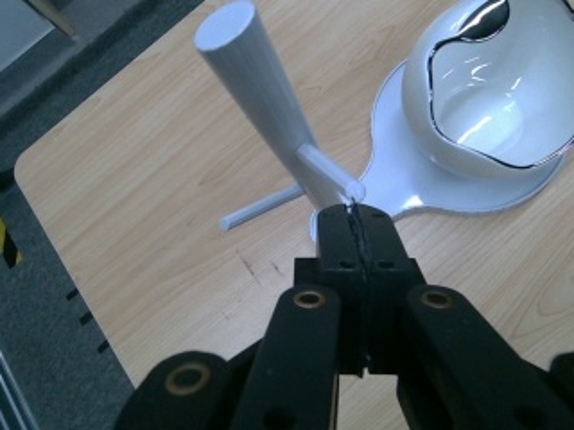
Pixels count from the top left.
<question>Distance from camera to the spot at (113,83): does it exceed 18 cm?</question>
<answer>yes</answer>
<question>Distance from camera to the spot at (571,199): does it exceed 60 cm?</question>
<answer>no</answer>
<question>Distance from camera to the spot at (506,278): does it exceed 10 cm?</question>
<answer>yes</answer>
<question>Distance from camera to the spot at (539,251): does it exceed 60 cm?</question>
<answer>no</answer>
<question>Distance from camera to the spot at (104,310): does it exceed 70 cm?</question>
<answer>no</answer>
